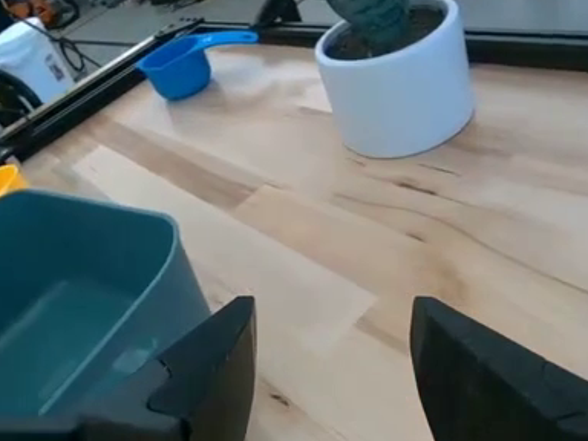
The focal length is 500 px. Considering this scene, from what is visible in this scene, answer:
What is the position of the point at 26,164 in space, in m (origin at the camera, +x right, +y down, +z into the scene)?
(-0.330, -0.069, 0.611)

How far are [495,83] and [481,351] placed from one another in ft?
1.159

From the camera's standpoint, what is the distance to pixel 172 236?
24.0 cm

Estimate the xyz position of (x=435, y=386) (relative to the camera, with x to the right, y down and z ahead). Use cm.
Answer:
(2.6, 3.0, 9.0)

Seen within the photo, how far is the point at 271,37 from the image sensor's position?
0.610 m

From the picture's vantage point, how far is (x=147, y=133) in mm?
548

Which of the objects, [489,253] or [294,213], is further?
[294,213]

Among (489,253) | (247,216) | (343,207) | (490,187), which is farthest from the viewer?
(247,216)

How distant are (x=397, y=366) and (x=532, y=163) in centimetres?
15.8

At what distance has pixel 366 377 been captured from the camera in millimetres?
233

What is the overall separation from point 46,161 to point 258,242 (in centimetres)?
38.3

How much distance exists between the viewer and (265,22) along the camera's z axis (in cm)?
61.5

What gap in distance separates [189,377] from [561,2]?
9.564 ft

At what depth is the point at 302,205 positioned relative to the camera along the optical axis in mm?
352

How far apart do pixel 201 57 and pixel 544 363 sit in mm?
564

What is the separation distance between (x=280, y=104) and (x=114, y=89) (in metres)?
0.304

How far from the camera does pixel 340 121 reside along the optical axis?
37.0 centimetres

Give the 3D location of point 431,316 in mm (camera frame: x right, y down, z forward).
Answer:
(26, 18, 93)

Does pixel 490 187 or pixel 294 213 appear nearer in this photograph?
pixel 490 187

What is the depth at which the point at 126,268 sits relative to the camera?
311 millimetres

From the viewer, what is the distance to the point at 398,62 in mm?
309

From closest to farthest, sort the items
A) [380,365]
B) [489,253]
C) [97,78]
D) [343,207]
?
[380,365] → [489,253] → [343,207] → [97,78]

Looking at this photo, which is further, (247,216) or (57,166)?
(57,166)
